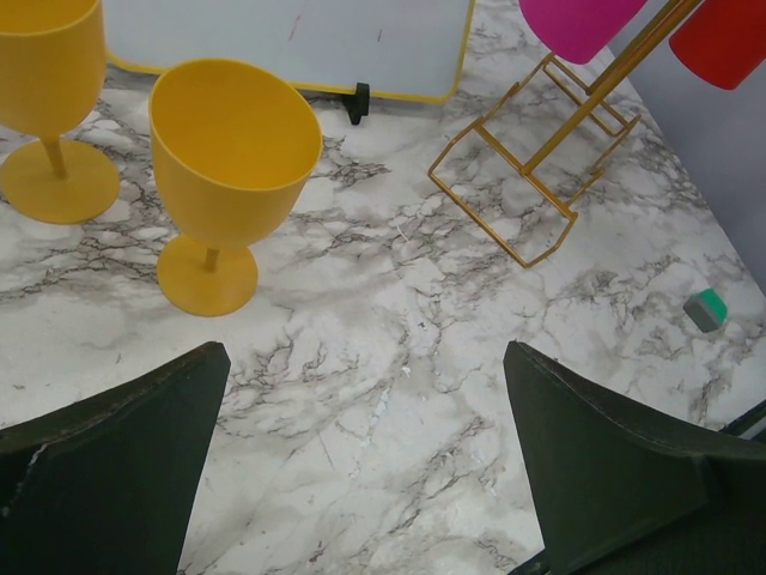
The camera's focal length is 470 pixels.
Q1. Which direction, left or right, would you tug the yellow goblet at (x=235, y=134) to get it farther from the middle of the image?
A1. left

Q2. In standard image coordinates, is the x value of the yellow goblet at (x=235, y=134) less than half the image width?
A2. yes

